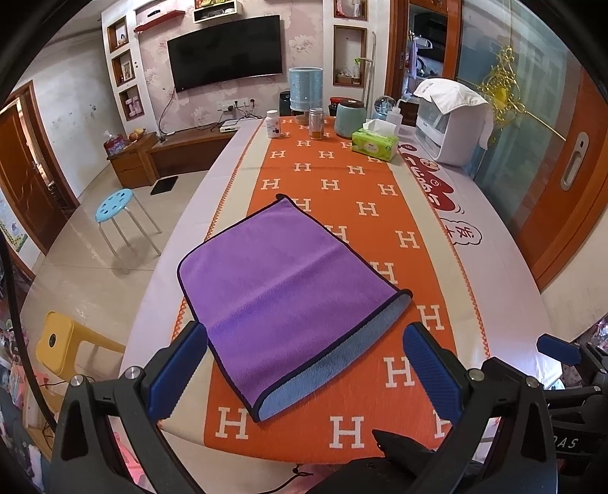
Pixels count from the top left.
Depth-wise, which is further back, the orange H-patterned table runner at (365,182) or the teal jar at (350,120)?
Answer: the teal jar
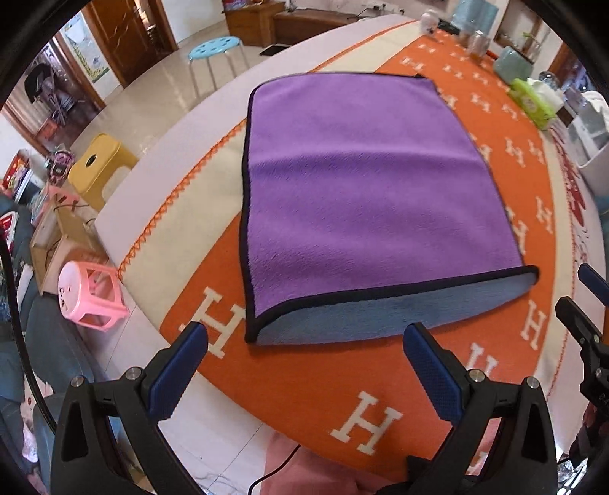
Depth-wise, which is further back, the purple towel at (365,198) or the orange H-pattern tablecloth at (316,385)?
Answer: the purple towel
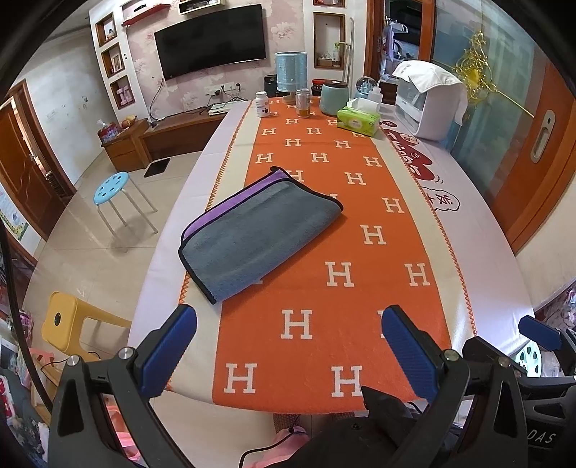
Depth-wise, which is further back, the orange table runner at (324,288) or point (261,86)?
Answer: point (261,86)
